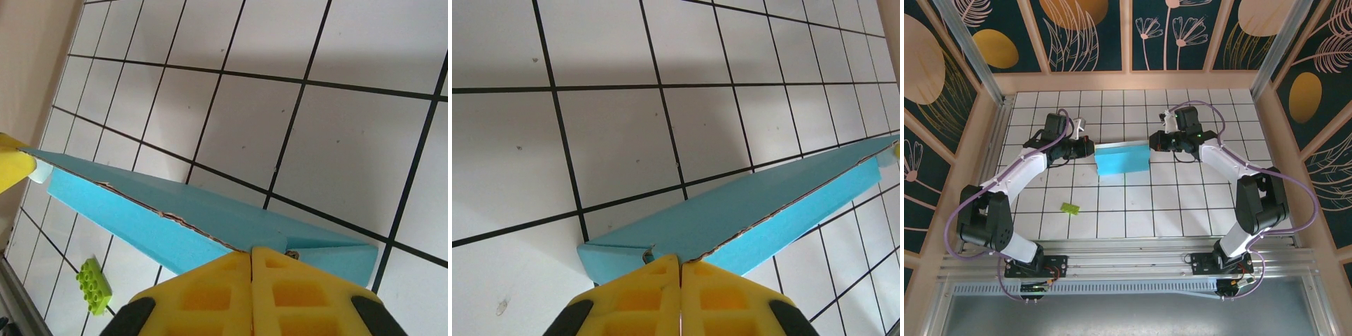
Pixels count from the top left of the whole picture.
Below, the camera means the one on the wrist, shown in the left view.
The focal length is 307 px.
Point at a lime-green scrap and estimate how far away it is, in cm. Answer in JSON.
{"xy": [94, 283], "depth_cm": 37.0}
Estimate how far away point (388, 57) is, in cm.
22.3
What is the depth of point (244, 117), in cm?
29.3
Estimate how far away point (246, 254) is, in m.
0.085
